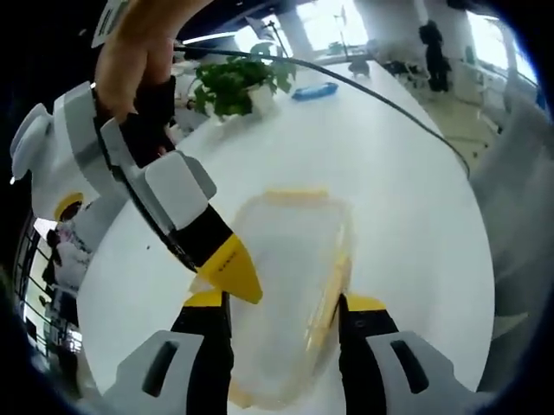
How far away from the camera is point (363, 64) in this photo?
629 millimetres

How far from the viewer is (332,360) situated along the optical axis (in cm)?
11.8

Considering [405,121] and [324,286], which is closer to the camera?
[324,286]

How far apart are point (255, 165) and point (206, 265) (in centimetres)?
32.7

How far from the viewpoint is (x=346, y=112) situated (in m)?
0.414

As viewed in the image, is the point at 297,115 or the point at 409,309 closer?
the point at 409,309

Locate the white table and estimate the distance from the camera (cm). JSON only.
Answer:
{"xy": [399, 199], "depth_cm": 20.2}

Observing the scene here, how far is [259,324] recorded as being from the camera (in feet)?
0.544

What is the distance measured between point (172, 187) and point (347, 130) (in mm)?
377

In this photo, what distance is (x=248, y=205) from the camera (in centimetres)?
29.9

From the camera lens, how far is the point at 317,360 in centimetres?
12.3

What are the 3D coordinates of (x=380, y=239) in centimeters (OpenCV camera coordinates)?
(10.8, 3.3, 18.0)

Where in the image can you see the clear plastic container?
[290,260]

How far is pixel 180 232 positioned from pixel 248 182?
0.282 m

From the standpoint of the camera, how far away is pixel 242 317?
176 millimetres

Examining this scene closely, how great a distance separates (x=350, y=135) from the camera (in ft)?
1.099

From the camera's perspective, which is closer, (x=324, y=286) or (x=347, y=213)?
(x=324, y=286)

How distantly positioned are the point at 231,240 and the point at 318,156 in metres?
0.278

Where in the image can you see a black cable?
(383, 100)

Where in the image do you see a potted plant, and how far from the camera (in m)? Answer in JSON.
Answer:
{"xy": [234, 79], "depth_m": 0.448}

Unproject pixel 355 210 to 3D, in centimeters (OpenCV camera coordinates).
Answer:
(9.1, 0.1, 21.8)
